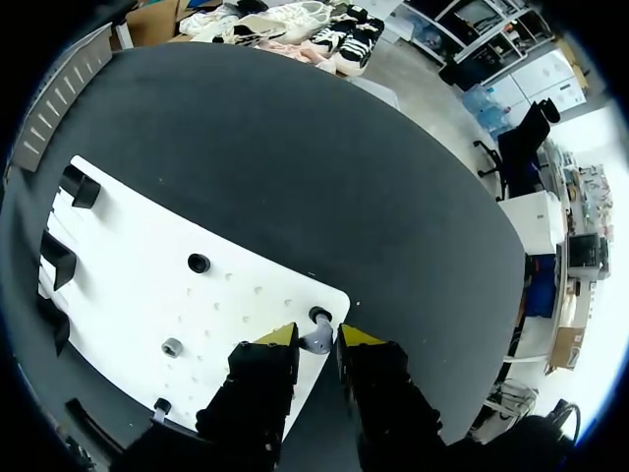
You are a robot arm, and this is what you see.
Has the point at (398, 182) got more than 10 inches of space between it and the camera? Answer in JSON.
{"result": false}
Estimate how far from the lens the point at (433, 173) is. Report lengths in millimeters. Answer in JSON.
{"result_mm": 184}
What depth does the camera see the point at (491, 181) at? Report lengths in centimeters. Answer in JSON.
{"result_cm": 149.9}
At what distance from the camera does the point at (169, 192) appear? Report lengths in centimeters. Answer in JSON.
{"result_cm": 11.6}
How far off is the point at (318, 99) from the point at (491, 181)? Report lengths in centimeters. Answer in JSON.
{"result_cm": 229.4}
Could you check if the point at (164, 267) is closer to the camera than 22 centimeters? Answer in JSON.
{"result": true}
